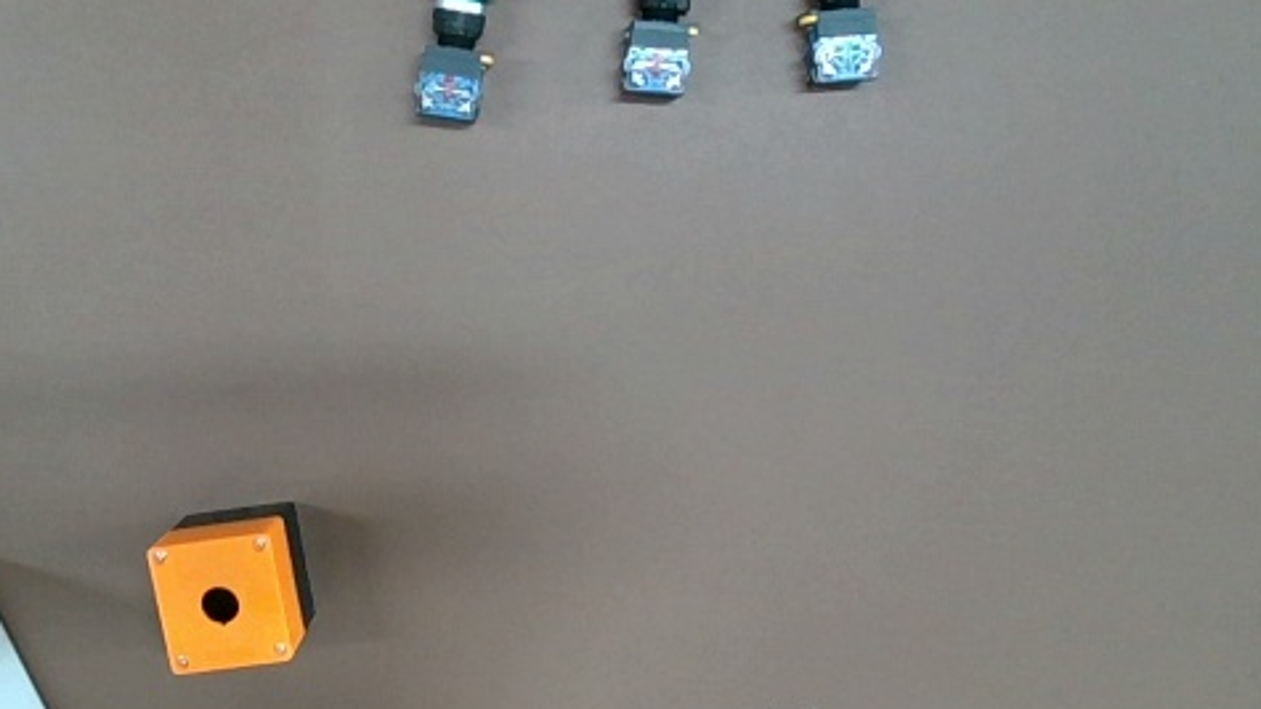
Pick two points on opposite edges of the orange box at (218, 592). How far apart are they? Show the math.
Actual span ≈ 8.5 cm
Opposite edges: (158, 604), (306, 575)
Span in pixels = sqrt((306 - 158)^2 + (604 - 575)^2) = 151 px
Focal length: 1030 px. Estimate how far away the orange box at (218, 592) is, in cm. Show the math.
Depth = focal length * actual span / span in pixels = 1030 * 8.5 / 151 = 58.0 cm
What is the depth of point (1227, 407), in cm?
62.1
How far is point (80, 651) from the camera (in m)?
0.66
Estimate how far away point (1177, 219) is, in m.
0.60
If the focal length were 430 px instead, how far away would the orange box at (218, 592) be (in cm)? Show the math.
Depth = focal length * actual span / span in pixels = 430 * 8.5 / 151 = 24.2 cm
